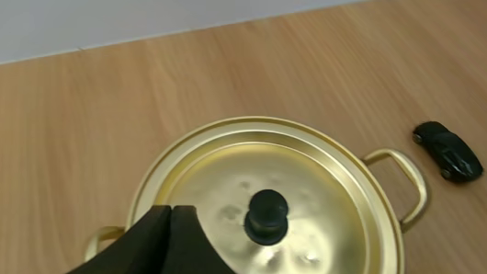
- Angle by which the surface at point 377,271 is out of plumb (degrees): 61
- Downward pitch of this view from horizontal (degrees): 55
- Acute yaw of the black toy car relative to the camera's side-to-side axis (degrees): 64
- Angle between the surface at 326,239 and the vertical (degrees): 82
